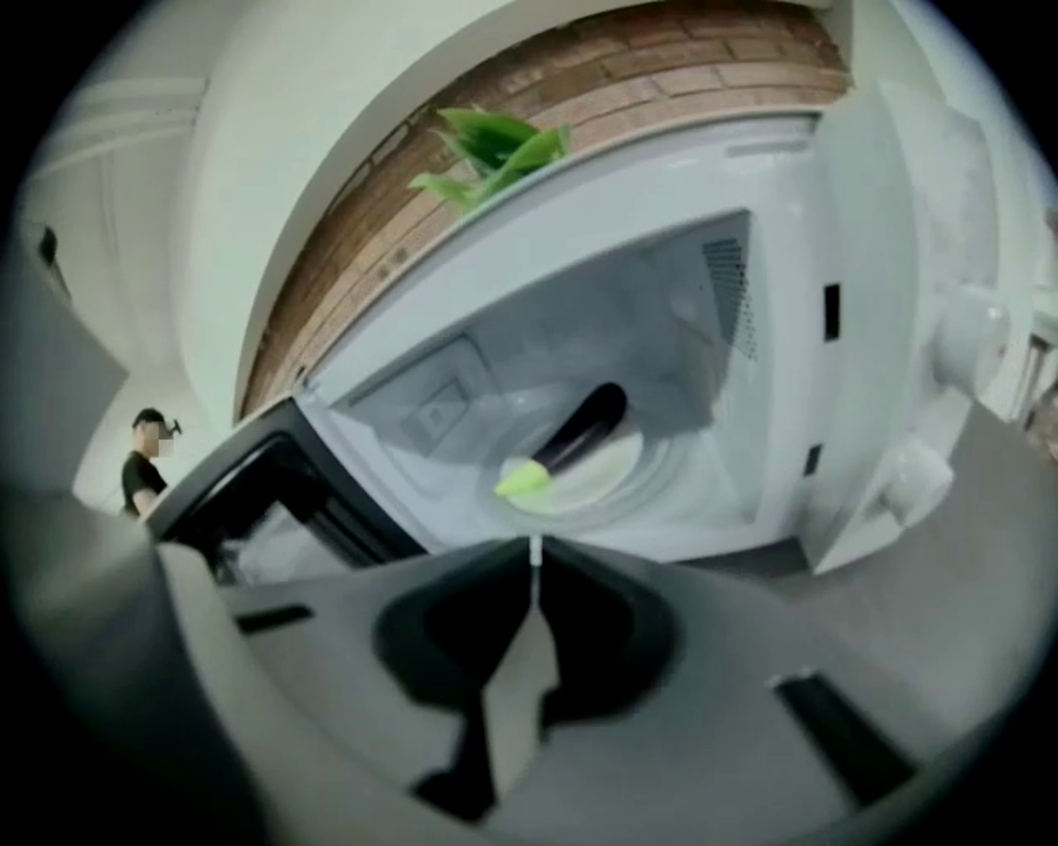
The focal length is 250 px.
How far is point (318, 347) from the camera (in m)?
0.67
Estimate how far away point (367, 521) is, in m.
0.20
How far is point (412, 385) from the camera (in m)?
0.27
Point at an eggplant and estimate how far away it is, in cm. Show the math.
Location: (600, 412)
Opposite edges: (519, 493), (622, 392)
Size in pixels = sqrt((622 - 519)**2 + (493 - 392)**2) = 144 px
True size ~ 14.1 cm
Distance from the camera = focal length * true size / size in pixels = 250 * 14.1 / 144 = 24.5 cm
